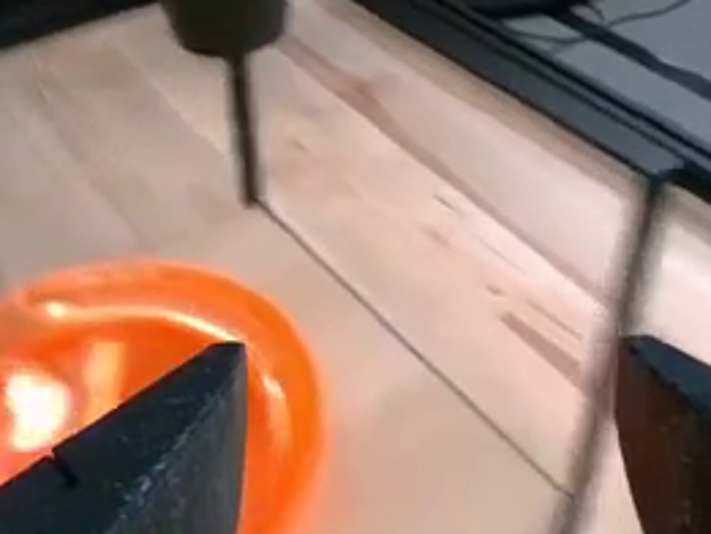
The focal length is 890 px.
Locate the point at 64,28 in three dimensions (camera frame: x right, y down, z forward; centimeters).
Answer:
(-21.1, -17.3, 63.5)

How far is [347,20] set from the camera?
2.065 feet

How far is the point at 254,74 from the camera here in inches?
22.99

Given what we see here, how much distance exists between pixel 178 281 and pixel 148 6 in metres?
0.38

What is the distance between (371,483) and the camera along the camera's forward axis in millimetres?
290

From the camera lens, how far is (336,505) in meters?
0.28

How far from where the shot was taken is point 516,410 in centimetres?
36.8

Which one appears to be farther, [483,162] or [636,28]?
[636,28]

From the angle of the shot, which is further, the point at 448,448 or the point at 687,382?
the point at 448,448

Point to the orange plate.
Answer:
(77, 401)

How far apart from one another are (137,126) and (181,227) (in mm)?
104

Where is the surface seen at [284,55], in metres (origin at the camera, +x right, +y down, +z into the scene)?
(-0.048, -0.143, 0.596)

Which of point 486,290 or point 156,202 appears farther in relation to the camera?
point 156,202

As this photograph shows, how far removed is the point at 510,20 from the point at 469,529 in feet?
7.92

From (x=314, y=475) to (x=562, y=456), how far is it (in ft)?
0.37

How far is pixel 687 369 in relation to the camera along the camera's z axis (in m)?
0.10

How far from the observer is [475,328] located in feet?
1.32

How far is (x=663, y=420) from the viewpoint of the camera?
0.305 feet
